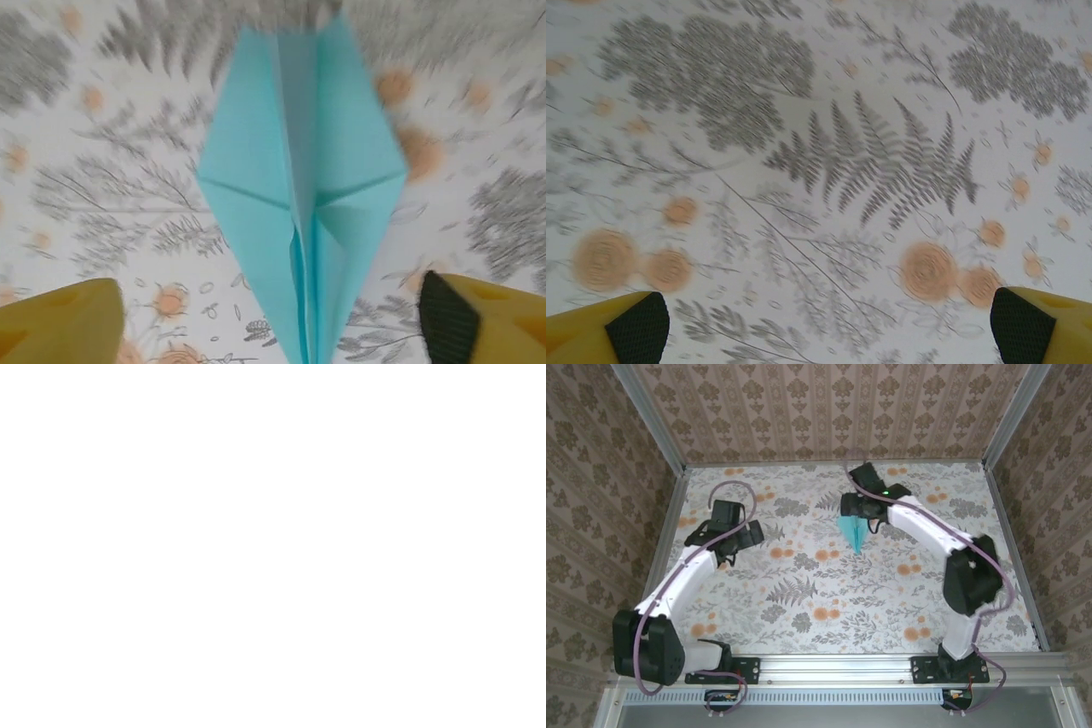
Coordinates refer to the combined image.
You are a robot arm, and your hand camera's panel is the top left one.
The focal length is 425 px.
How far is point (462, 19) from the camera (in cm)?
23.9
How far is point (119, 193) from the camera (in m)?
0.254
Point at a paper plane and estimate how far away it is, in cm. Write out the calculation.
Location: (303, 189)
Opposite edges: (242, 31), (355, 299)
Apparent size = √((355 - 242)² + (299 - 31)²) = 291 px
Physical size ≈ 16.6 cm
Distance = focal length · physical size / apparent size = 425 · 16.6 / 291 = 24.2 cm
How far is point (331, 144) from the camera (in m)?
0.234
